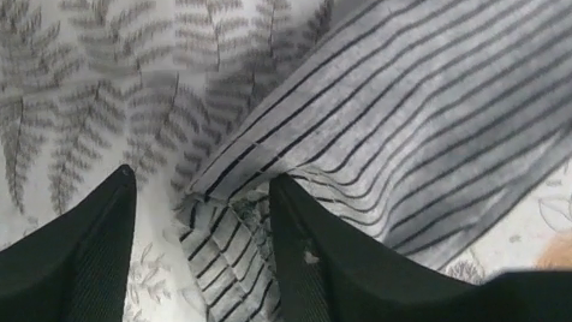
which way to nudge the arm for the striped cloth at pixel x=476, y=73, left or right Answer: right
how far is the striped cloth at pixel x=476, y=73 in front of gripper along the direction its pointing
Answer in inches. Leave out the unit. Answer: 1.8
